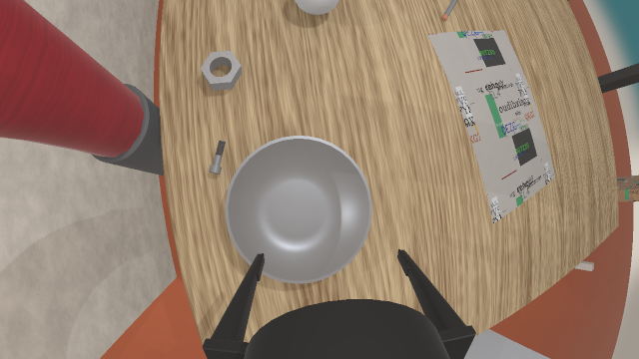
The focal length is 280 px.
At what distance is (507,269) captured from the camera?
36.3 centimetres

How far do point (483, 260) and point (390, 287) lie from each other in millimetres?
158

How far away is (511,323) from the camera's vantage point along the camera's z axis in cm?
140.9

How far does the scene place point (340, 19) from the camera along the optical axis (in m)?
0.33

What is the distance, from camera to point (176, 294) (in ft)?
3.35

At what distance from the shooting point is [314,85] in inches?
12.27

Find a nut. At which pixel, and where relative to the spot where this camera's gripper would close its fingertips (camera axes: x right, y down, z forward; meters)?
(220,61), offset (-0.118, -0.180, 0.107)

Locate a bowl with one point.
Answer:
(299, 208)

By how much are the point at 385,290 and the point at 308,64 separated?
286mm

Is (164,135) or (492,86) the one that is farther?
(492,86)

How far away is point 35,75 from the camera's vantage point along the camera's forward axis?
0.08 meters

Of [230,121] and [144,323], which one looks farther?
[144,323]

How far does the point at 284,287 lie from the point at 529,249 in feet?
1.34

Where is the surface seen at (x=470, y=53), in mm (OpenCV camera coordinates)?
(240, -200, 370)

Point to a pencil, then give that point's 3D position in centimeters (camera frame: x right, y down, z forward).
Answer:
[448,10], at (20.6, -27.0, 35.9)

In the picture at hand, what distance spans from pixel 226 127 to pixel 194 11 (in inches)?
6.49

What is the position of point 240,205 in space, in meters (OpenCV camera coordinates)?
(-0.078, 0.026, 0.269)

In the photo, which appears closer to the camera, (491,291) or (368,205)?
(368,205)

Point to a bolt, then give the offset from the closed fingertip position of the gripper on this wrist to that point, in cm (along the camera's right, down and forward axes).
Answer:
[218, 159], offset (-11.2, -7.0, 10.3)

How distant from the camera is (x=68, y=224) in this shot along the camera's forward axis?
40.3 cm

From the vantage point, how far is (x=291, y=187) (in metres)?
0.29
